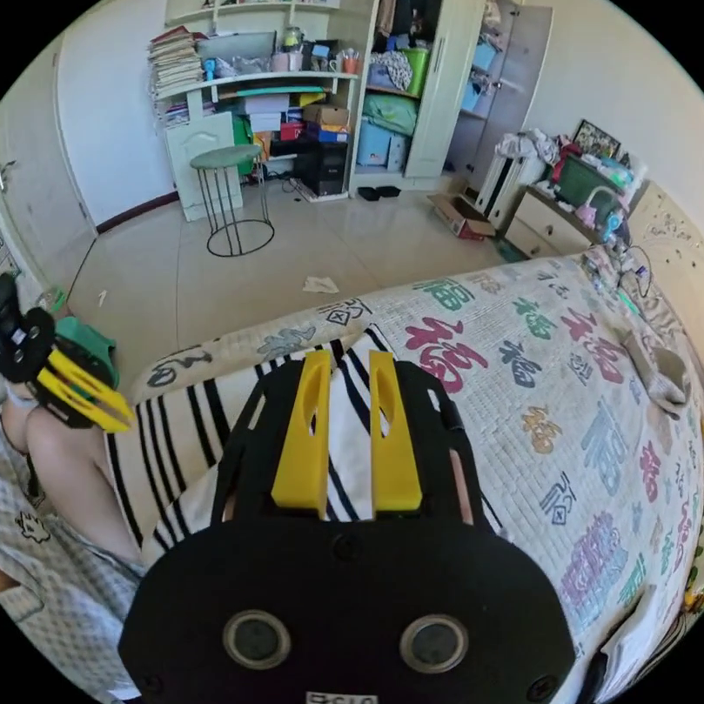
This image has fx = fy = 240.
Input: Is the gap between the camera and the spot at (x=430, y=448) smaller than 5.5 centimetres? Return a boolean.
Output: false
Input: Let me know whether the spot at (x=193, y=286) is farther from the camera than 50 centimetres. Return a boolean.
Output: true
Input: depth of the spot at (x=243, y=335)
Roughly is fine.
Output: roughly 31 centimetres
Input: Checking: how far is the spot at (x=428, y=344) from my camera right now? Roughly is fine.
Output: roughly 33 centimetres
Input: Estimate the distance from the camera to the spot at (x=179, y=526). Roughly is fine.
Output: roughly 14 centimetres
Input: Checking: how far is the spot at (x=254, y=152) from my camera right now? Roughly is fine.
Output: roughly 86 centimetres
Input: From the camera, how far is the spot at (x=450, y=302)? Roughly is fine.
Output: roughly 39 centimetres
